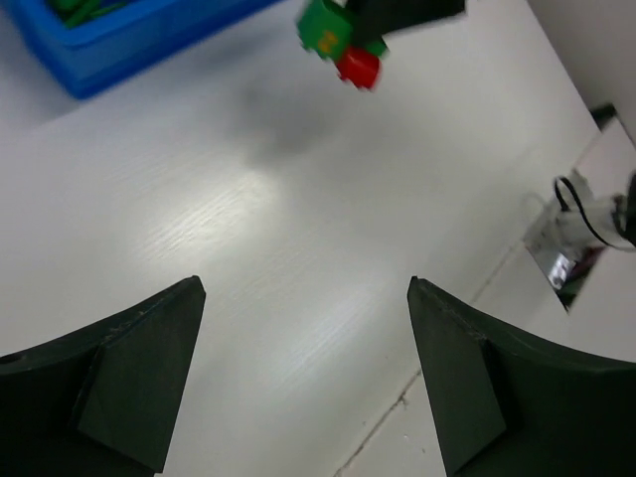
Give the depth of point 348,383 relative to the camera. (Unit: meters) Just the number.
0.376
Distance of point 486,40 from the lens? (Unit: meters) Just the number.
0.579
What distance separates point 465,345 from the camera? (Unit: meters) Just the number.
0.092
